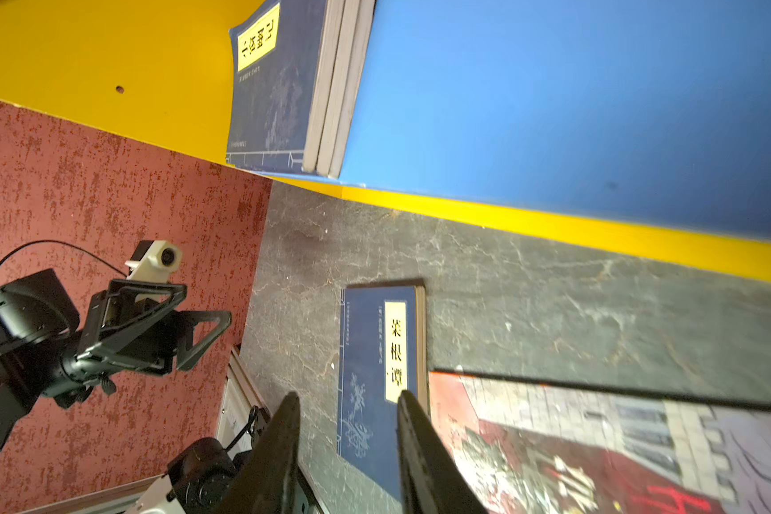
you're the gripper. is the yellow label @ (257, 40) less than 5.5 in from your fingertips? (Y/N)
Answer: N.
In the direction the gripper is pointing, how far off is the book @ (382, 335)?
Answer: 7 in.
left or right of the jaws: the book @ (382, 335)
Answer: Right.
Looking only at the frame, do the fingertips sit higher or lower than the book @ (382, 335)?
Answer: Lower.
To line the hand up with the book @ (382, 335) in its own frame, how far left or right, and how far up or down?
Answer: 2 in to the right and 6 in down.
